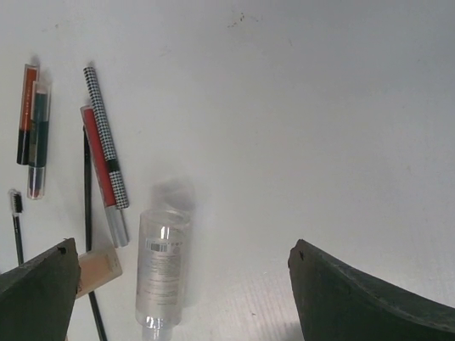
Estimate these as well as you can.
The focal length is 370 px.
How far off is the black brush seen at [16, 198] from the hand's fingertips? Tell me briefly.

0.333 meters away.

